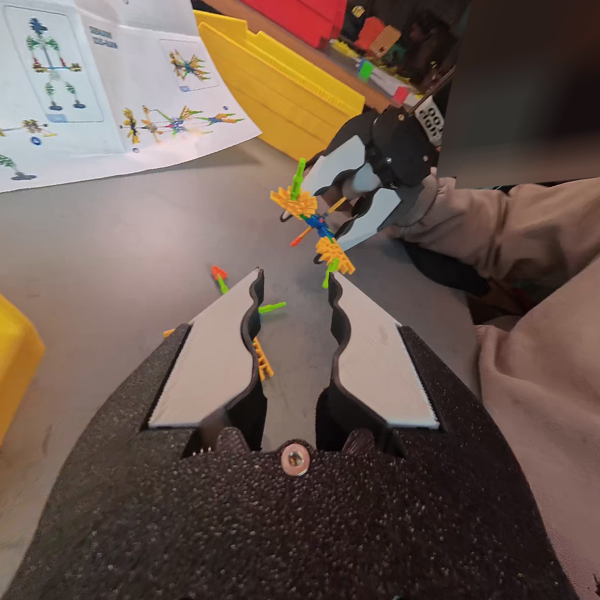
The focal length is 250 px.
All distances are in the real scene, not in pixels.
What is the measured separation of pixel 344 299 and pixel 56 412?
16.6cm

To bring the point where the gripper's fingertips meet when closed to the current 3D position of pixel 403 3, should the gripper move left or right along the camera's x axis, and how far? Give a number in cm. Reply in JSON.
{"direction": "right", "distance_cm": 158.0}

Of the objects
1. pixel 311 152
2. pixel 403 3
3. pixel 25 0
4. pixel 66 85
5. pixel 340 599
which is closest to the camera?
pixel 340 599

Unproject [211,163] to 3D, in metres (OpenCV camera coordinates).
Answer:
(-0.121, -0.186, 0.343)

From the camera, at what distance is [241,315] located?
0.099m

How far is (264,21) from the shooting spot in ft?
1.784

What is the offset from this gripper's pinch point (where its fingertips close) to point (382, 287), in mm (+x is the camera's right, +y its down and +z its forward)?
(109, -1, 177)

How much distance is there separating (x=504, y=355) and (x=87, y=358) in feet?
1.361

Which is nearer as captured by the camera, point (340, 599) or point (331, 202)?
point (340, 599)

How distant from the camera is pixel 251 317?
100mm

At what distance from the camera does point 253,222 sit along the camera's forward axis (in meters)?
0.304

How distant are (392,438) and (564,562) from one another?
0.255 meters

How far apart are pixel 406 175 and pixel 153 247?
0.244 m

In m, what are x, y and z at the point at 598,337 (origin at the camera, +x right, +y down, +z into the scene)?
(0.277, 0.034, 0.234)

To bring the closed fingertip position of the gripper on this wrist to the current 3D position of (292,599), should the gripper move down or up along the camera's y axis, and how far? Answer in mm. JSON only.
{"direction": "down", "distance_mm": 58}

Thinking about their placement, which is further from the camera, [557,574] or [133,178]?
[133,178]

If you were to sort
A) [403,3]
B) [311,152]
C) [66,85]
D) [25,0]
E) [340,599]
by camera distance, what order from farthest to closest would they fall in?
[403,3] > [311,152] > [66,85] > [25,0] > [340,599]

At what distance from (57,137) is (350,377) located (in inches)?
13.57

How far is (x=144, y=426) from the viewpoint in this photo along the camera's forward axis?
6.2 cm

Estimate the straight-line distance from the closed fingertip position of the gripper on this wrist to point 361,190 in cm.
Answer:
16.3

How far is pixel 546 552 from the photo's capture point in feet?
0.143

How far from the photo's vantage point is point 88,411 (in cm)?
14.2

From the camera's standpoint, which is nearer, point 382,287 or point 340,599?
point 340,599

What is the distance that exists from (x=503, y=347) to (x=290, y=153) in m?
0.444

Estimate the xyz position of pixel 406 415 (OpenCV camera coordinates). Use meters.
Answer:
(0.027, 0.030, 0.065)

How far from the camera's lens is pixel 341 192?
0.294 m

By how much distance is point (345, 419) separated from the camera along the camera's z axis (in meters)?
0.074
